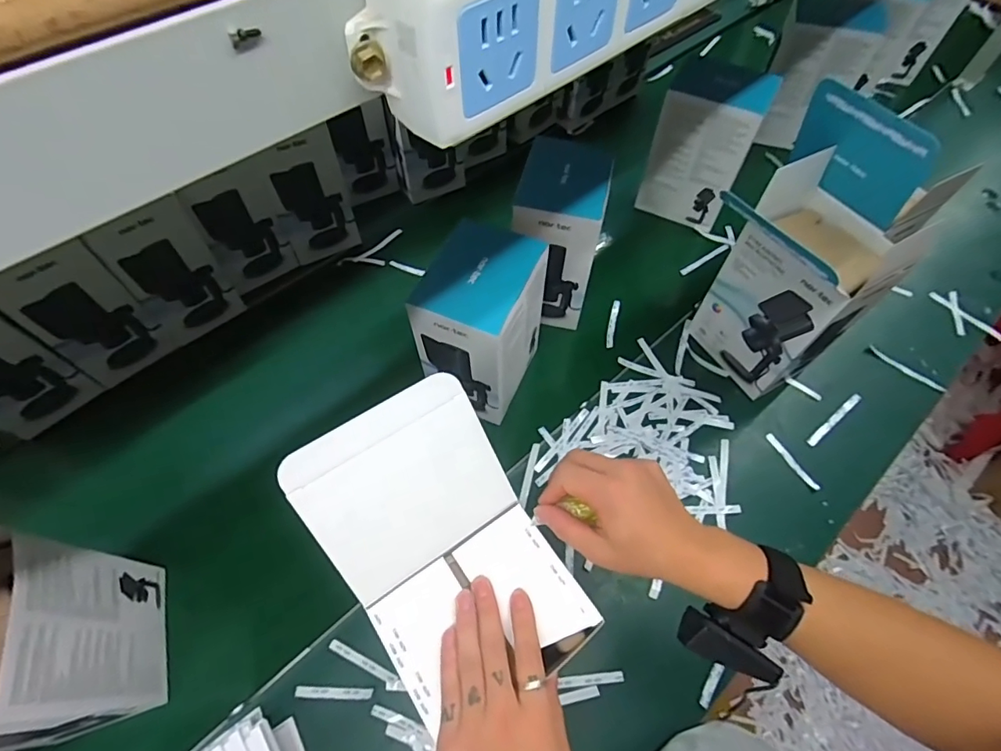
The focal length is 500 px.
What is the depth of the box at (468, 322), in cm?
66.6
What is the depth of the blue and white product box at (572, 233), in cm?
74.9
